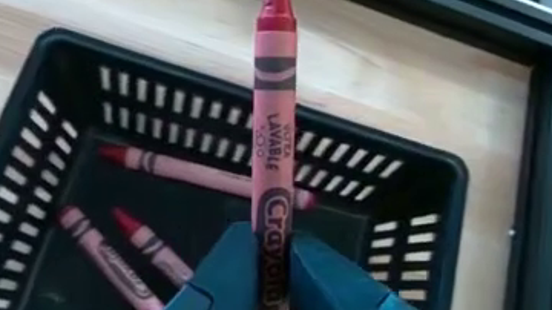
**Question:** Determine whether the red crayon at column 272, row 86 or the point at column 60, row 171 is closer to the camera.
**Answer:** The red crayon at column 272, row 86.

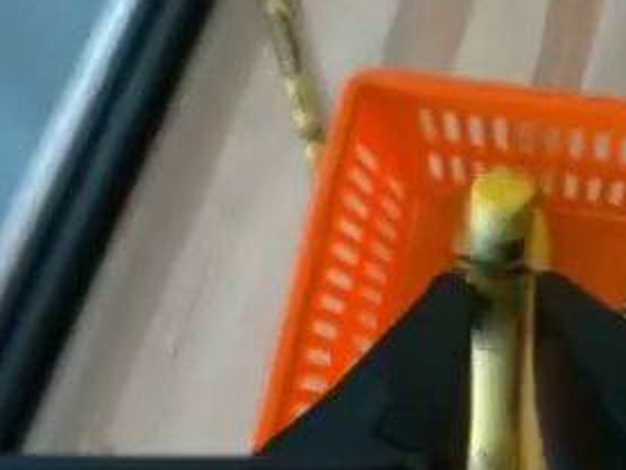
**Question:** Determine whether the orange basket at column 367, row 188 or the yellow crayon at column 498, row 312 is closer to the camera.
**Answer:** The yellow crayon.

